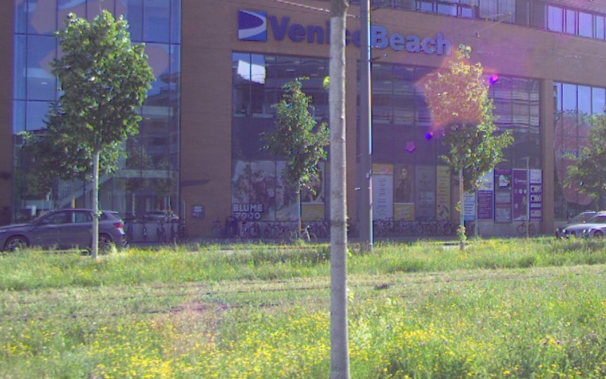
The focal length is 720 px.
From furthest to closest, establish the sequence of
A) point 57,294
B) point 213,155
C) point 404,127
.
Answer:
1. point 404,127
2. point 213,155
3. point 57,294

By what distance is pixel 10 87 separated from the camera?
39.5 m

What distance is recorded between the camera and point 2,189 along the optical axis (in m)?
39.3

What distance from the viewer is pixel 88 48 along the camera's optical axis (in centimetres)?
1760

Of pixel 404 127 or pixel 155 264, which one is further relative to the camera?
pixel 404 127

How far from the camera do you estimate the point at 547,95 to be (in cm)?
4918

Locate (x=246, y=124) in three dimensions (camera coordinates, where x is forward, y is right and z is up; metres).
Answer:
(42.35, -3.22, 3.67)

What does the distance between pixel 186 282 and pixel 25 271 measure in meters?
3.25

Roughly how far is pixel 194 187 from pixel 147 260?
81.7 ft

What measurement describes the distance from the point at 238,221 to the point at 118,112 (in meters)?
23.9

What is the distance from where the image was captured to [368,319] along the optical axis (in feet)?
26.1

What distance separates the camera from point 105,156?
29.7 meters

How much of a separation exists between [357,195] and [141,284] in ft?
101

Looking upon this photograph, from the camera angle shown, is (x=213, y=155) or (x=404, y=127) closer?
(x=213, y=155)

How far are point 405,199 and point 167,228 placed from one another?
1557cm

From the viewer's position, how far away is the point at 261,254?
721 inches

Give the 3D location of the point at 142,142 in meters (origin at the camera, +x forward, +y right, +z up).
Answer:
(40.72, -8.86, 2.50)

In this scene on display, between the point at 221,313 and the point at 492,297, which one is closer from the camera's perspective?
the point at 492,297

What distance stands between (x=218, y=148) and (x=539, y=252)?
24.8 metres

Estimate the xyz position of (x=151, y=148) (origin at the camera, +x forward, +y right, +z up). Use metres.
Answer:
(37.38, -7.67, 2.06)

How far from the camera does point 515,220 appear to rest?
48.1 metres

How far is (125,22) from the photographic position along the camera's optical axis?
60.4 feet

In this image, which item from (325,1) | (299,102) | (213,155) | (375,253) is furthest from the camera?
(213,155)
